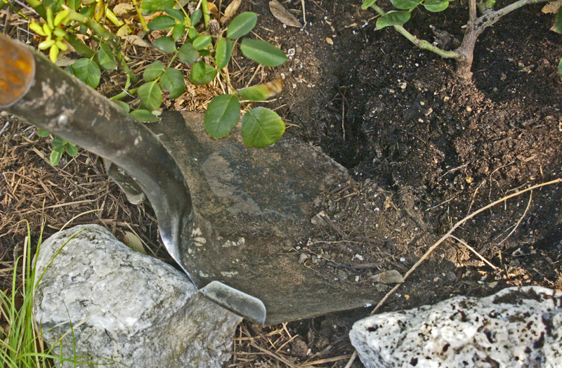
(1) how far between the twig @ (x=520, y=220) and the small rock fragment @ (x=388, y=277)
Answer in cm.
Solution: 14.7 cm.
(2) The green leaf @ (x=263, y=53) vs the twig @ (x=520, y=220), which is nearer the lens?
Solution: The green leaf.
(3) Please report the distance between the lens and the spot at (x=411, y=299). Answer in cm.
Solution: 47.8 cm.
